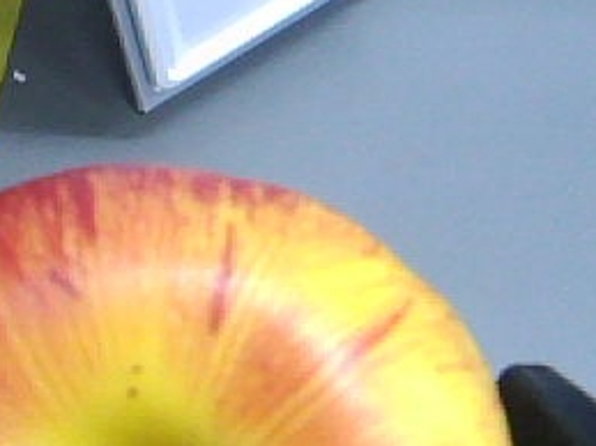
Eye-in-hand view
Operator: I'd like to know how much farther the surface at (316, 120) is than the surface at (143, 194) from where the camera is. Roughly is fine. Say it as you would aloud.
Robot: Fifty-one inches.
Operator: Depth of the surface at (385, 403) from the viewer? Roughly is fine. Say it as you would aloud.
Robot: Four inches.
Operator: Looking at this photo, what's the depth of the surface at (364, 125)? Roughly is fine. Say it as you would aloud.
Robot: Fifty-four inches.
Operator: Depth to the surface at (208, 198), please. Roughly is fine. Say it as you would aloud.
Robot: Four inches.
